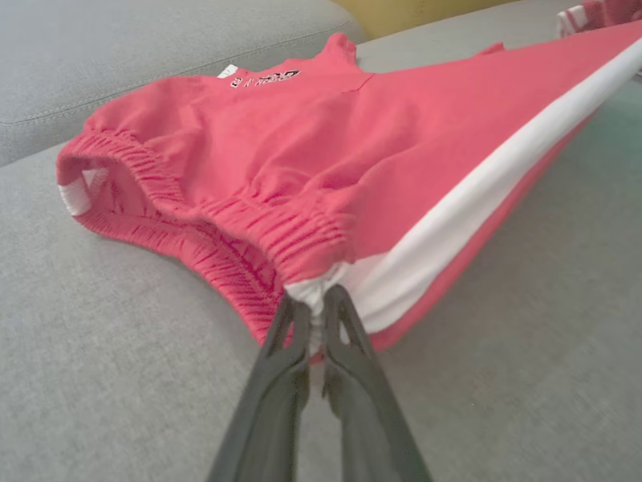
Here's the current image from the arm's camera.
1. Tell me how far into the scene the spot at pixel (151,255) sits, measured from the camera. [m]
about 0.202 m
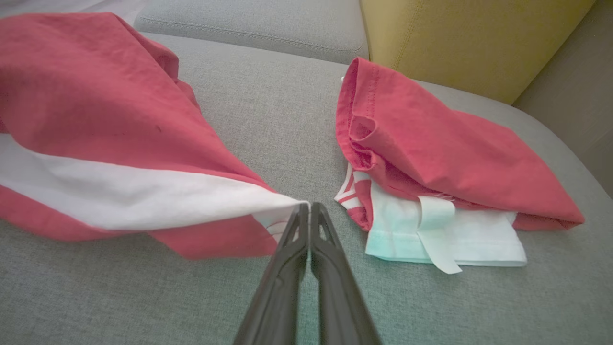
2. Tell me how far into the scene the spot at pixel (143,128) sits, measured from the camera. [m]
about 0.126 m
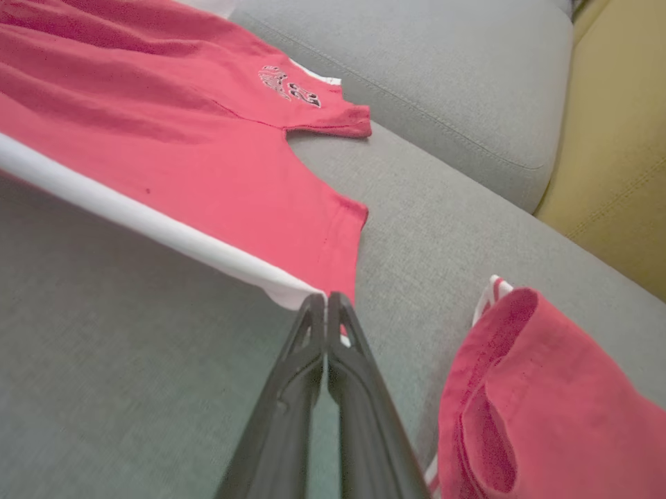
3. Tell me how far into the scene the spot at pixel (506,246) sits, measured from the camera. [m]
about 0.287 m
